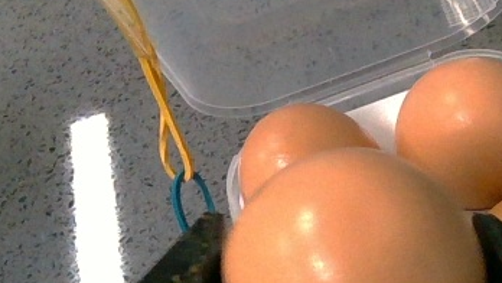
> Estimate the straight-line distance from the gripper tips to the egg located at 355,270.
25 mm
